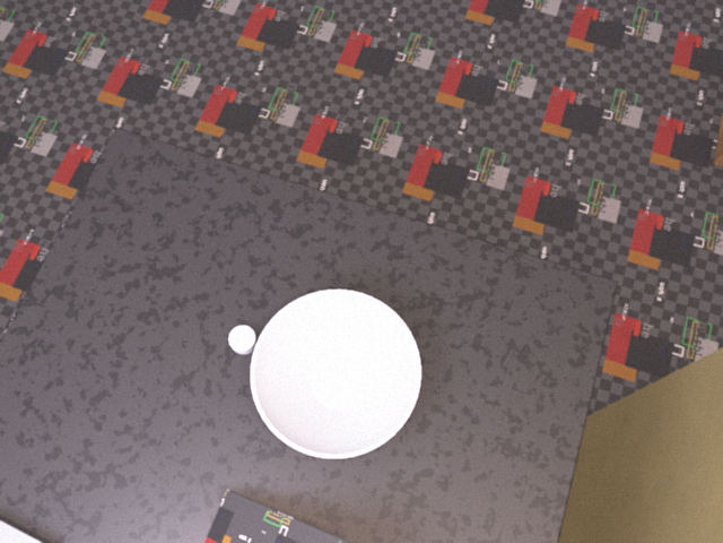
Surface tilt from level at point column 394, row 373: 46°
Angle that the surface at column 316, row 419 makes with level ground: 43°
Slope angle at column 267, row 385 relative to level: 50°
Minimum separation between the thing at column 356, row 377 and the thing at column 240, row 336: 4 cm
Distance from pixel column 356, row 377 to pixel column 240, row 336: 13 cm
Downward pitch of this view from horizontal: 70°
